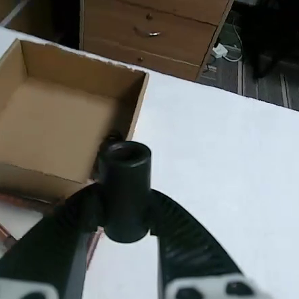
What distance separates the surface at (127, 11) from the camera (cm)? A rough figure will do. About 113 cm.
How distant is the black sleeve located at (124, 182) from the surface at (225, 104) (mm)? That's roughly 320 mm.
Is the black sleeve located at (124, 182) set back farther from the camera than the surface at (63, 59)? no
